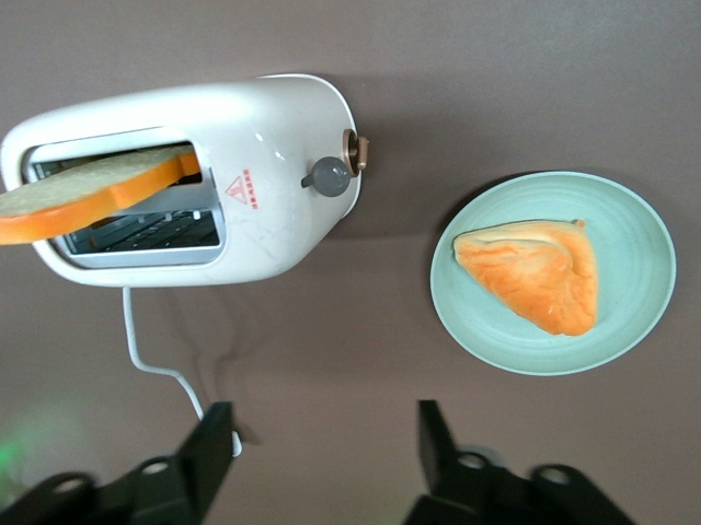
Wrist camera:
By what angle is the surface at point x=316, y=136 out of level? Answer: Around 89°
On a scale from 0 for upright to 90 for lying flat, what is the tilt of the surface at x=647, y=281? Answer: Around 69°
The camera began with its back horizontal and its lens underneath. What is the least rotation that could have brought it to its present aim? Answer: Around 27°
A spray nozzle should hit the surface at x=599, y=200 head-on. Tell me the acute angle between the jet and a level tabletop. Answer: Around 72°
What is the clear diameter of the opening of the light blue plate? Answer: Around 7.5 in
